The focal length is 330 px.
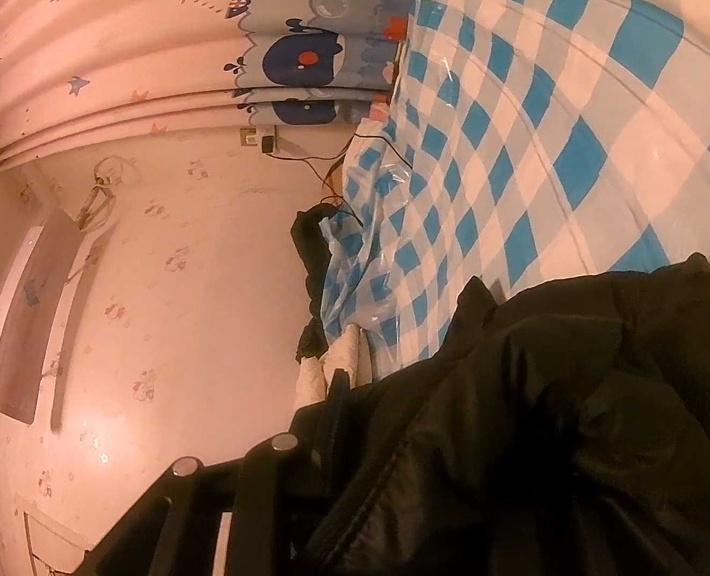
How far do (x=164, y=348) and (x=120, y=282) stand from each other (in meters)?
0.41

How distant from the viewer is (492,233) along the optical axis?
351 millimetres

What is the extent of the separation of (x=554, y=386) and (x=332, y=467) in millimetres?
61

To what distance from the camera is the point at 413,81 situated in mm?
544

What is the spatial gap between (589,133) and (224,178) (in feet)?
4.75

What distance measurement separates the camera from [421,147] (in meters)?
0.59

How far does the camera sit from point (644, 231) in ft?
0.39

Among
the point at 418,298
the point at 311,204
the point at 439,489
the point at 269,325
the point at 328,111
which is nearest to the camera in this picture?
the point at 439,489

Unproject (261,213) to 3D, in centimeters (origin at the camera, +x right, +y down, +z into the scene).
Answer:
(-40.2, -32.1, 135.9)

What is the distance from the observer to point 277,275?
122.1 centimetres

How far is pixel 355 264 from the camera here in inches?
31.87

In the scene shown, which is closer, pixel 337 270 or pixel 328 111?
pixel 337 270

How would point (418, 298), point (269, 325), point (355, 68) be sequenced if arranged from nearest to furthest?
point (418, 298) → point (355, 68) → point (269, 325)

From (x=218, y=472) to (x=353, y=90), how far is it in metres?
1.00

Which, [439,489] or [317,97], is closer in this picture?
[439,489]

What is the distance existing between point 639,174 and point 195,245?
4.632ft

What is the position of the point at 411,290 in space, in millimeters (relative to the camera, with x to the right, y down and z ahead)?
(114, 5, 667)

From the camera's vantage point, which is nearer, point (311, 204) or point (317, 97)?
point (317, 97)

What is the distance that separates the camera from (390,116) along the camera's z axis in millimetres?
739

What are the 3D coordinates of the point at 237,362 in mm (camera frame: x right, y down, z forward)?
(-401, 248, 1049)

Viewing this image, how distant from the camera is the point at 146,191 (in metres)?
1.38

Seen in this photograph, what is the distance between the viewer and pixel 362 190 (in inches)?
30.74

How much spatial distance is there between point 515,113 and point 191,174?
142.1 cm
